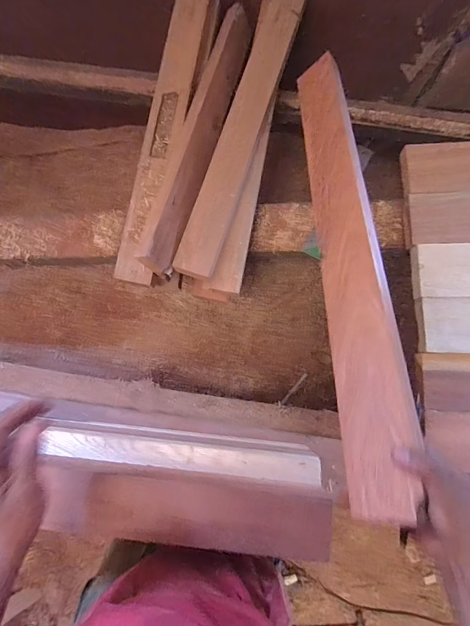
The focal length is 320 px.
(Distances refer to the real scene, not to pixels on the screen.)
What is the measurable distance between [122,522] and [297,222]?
63.7cm

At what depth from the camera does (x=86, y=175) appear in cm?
126.9

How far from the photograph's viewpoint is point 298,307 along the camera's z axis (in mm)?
1002

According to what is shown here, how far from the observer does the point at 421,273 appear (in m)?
0.63

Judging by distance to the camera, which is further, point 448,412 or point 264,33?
point 264,33

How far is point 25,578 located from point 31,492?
1349 mm

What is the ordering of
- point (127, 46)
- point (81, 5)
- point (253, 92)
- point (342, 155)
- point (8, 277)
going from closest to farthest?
point (342, 155) < point (253, 92) < point (81, 5) < point (127, 46) < point (8, 277)

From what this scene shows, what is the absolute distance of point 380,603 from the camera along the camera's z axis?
121.5 cm

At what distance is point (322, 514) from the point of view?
0.42 metres

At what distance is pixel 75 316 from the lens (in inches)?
41.77

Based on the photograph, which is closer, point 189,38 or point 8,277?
point 189,38

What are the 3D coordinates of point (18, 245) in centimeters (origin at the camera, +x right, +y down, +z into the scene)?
(-52.6, -16.3, 79.2)

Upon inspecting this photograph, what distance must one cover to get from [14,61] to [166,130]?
0.51m

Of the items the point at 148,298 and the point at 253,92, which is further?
the point at 148,298

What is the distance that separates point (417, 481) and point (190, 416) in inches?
19.79

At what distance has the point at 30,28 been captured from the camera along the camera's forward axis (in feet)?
2.99

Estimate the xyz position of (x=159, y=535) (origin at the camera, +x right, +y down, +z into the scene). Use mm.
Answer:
(-97, 285, 413)

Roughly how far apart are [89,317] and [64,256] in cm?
29.7

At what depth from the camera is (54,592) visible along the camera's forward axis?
4.064 ft

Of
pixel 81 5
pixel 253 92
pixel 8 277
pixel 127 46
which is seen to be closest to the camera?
pixel 253 92

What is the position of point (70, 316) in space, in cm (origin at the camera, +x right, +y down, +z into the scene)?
(-53.8, 1.2, 106.2)

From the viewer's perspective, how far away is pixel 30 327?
1.06 metres

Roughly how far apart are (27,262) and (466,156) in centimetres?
101.0
